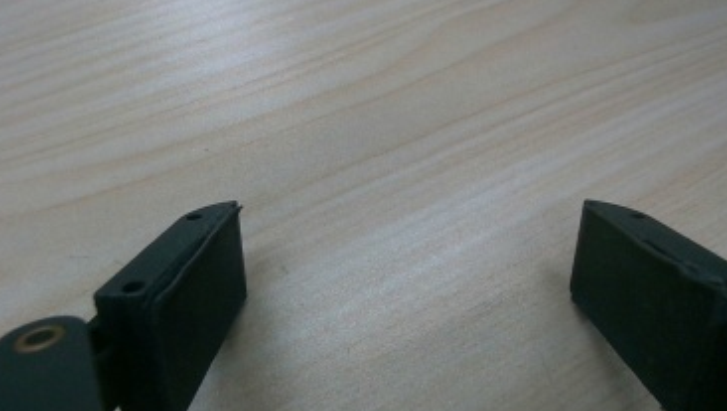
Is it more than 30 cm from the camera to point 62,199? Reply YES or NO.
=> NO
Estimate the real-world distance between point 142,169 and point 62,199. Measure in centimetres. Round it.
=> ~2 cm
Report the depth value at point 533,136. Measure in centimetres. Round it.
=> ~12 cm
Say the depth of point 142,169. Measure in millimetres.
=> ~121 mm
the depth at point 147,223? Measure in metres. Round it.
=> ~0.11 m
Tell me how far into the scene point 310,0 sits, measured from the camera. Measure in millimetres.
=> ~153 mm
